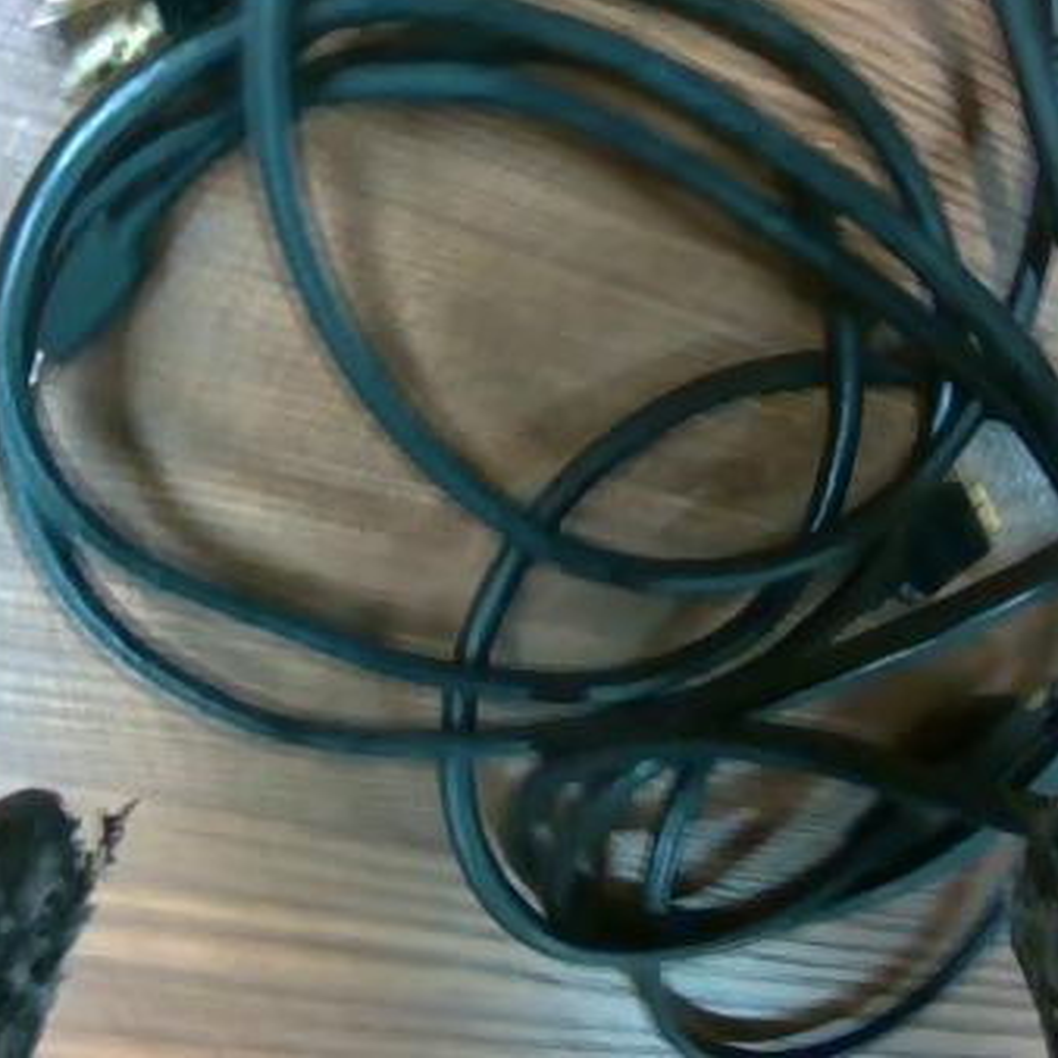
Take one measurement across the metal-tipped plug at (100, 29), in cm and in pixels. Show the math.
True size ≈ 1.4 cm
Edge pixels: (63, 48), (153, 4)
Size in the image = √((153 - 63)² + (48 - 4)²) = 100 px
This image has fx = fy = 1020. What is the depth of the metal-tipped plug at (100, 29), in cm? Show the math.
Distance from the camera = focal length · true size / size in the image = 1020 · 1.4 / 100 = 14.3 cm
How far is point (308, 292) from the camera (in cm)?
14.9
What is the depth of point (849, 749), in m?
0.188
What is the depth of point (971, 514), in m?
0.196
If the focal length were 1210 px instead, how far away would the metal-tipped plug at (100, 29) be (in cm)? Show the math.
Distance from the camera = focal length · true size / size in the image = 1210 · 1.4 / 100 = 16.9 cm
